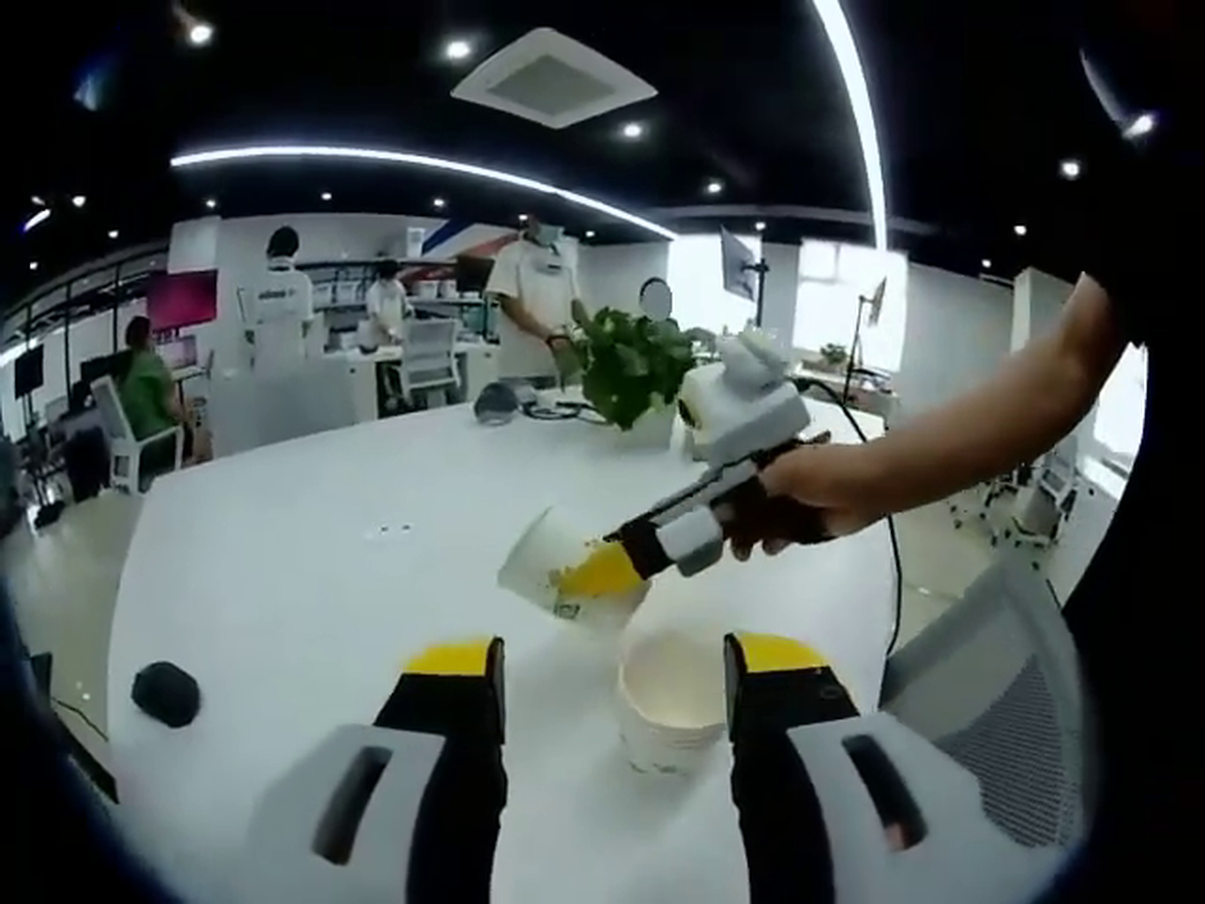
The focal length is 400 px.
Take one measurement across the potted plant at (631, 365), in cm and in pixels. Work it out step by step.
Actual size: about 26.2 cm
Edge pixels: (619, 428), (641, 315)
Size in pixels = sqrt((641 - 619)^2 + (428 - 315)^2) = 115 px
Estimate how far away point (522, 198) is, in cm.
484.2
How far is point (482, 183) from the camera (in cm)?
417.9
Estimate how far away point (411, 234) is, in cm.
420.0
